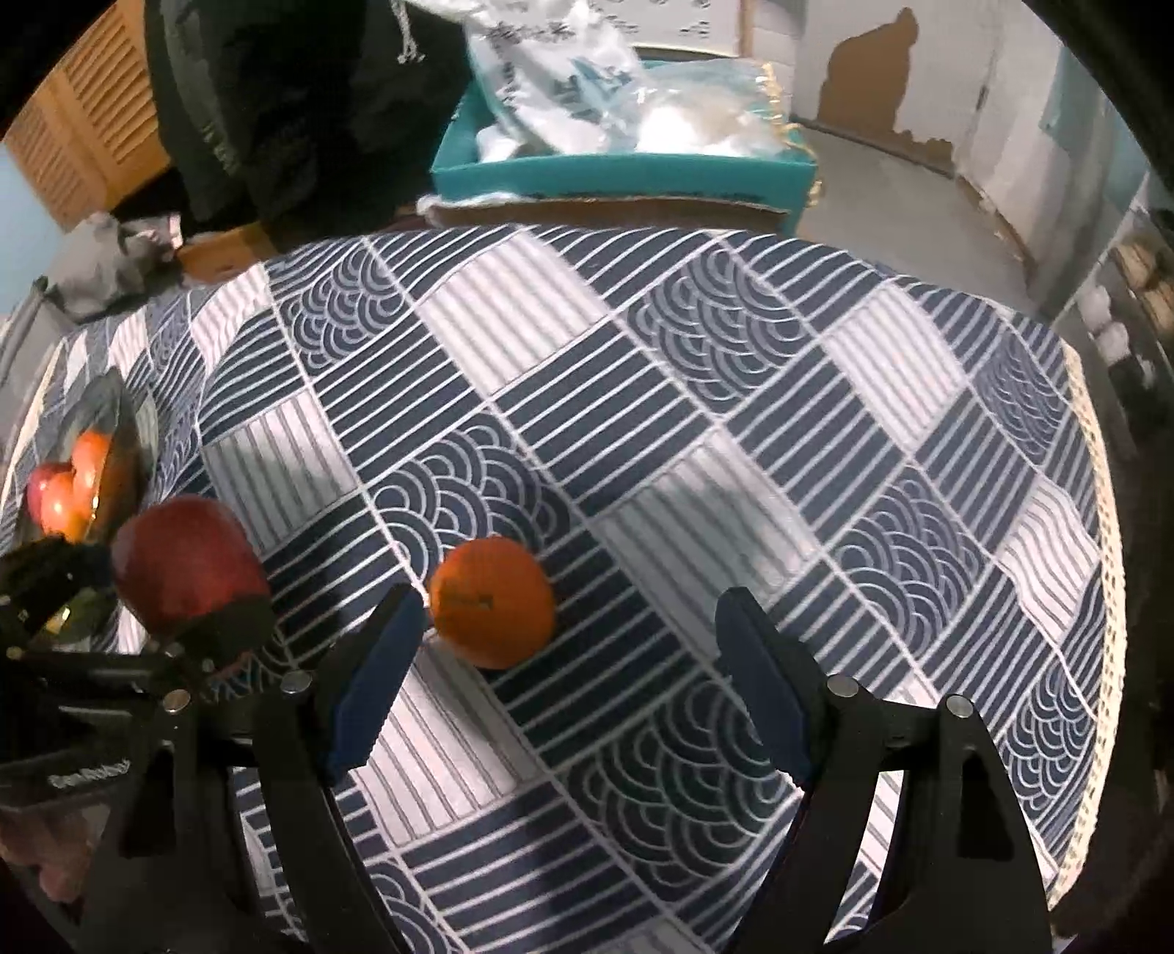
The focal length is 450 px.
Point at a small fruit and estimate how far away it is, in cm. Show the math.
Pixel: (491, 594)
Opposite edges: (460, 545), (521, 661)
Size in the image = √((521 − 460)² + (661 − 545)²) = 131 px
True size ≈ 4.4 cm
Distance = focal length × true size ÷ size in the image = 450 × 4.4 ÷ 131 = 15.1 cm
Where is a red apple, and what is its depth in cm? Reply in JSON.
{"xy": [181, 561], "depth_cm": 11.2}
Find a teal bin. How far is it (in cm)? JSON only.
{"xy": [780, 183], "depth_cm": 31.1}
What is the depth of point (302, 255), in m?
0.247
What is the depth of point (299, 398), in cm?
21.3
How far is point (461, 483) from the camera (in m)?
0.197
